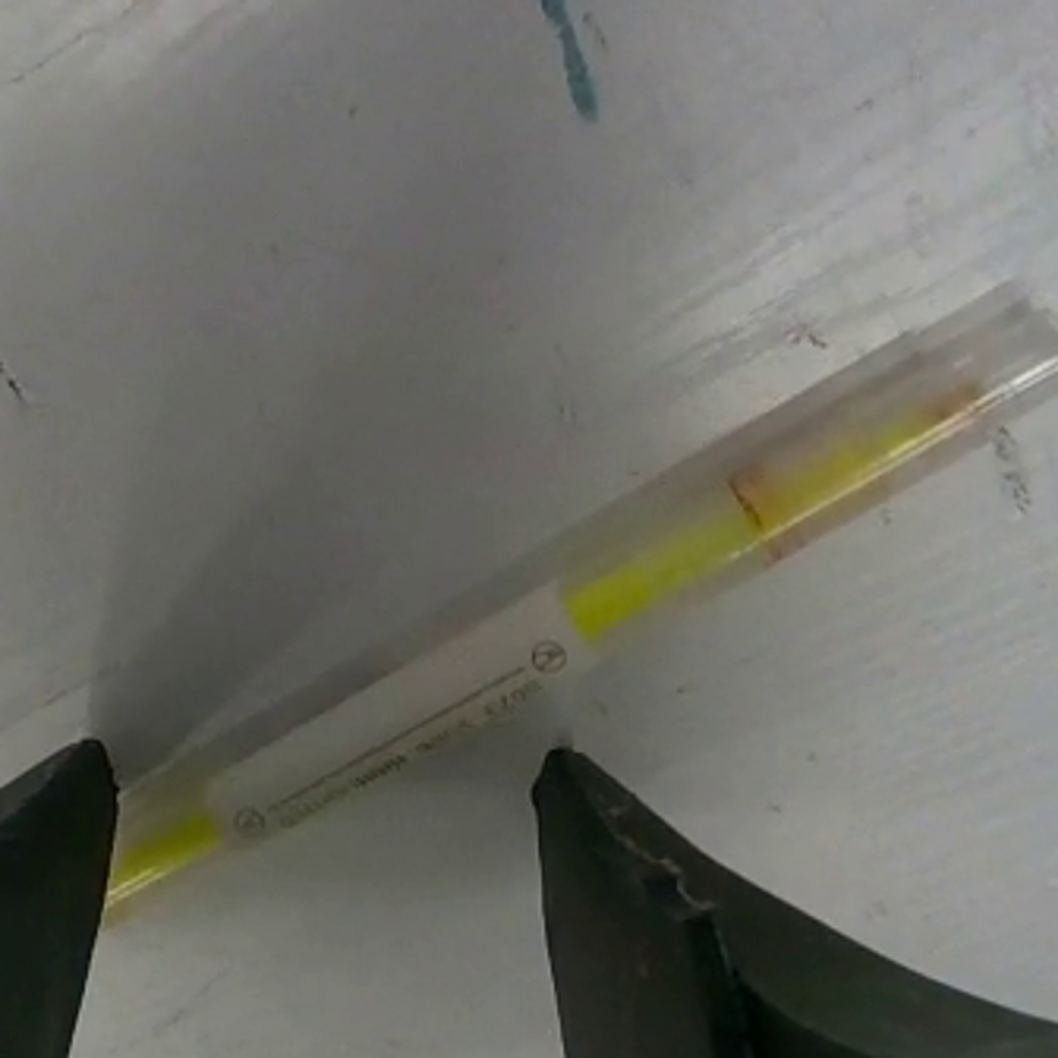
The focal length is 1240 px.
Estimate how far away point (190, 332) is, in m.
0.12
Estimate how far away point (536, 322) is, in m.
0.12
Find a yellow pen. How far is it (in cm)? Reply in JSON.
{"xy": [917, 404], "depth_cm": 12.3}
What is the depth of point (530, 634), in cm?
13.9
